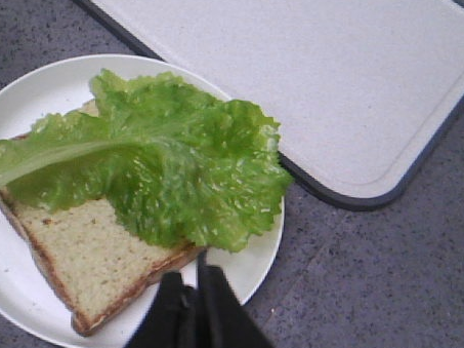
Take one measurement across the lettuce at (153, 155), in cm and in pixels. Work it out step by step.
Real size ≈ 14.1 cm
Opposite edges: (32, 126), (284, 188)
Size in the image = √((284 - 32)² + (188 - 126)²) = 260 px
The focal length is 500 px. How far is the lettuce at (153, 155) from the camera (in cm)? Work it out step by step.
Depth = focal length · real size / size in the image = 500 · 14.1 / 260 = 27.1 cm
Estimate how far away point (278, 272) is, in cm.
29.4
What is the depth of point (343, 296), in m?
0.294
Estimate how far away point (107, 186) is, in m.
0.270
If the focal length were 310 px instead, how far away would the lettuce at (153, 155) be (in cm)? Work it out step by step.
Depth = focal length · real size / size in the image = 310 · 14.1 / 260 = 16.8 cm
